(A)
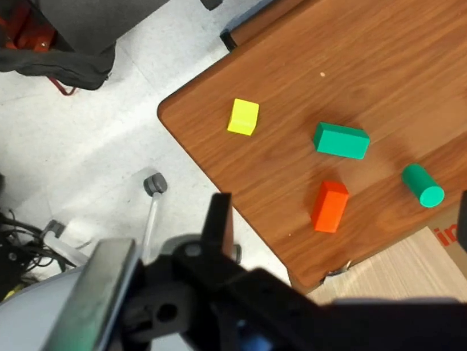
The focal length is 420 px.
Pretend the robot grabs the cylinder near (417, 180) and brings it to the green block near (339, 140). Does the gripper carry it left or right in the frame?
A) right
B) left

B) left

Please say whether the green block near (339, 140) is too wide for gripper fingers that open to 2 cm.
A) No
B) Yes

B) Yes

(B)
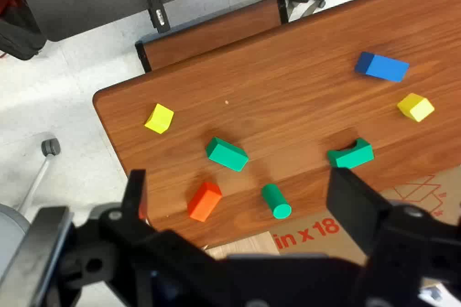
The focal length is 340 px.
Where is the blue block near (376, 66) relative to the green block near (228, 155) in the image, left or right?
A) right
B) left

A) right

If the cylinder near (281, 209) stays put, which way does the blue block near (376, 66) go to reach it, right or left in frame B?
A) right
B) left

B) left

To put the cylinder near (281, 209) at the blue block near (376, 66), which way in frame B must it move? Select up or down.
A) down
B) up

B) up

